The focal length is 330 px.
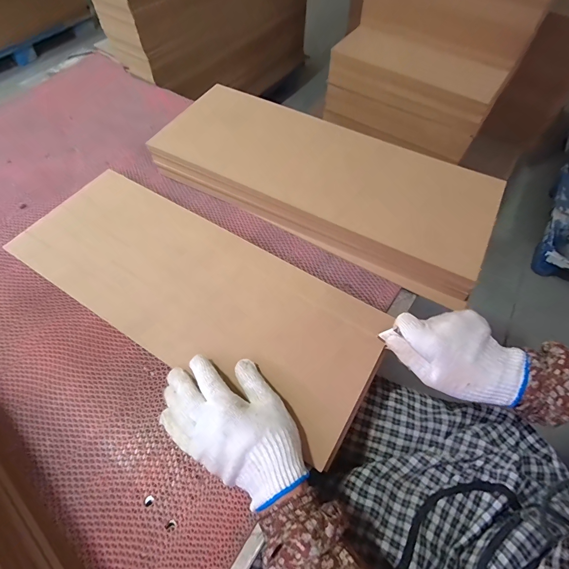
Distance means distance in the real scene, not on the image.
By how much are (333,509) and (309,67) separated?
200.5 centimetres

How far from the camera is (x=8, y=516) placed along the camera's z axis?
29.1 centimetres

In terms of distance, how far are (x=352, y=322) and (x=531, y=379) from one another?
0.190m

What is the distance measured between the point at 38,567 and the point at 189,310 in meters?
0.270

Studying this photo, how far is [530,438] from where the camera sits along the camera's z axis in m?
0.410

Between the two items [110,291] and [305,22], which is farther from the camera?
[305,22]

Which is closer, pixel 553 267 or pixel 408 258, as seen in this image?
pixel 408 258

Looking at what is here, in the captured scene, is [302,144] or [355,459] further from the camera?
[302,144]

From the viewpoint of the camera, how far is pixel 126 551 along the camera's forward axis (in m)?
0.316

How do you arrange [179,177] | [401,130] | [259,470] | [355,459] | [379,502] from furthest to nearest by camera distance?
1. [401,130]
2. [179,177]
3. [355,459]
4. [379,502]
5. [259,470]

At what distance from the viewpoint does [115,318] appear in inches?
16.58

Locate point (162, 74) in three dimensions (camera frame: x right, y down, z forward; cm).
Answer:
(-42.7, -73.4, 113.8)

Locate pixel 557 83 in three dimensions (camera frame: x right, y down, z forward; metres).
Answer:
(0.909, -0.669, 1.087)

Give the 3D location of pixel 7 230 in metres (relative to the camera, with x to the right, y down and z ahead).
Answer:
(-0.435, -0.084, 0.512)

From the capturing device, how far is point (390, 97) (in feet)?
3.340

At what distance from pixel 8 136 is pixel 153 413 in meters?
0.605

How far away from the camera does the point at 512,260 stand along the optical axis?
1268 millimetres

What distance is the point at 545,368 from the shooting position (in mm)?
322

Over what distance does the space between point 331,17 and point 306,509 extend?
1869 millimetres

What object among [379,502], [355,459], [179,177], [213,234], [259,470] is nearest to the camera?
[259,470]

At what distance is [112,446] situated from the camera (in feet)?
1.198

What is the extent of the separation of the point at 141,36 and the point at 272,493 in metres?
1.286

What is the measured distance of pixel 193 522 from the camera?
328 millimetres
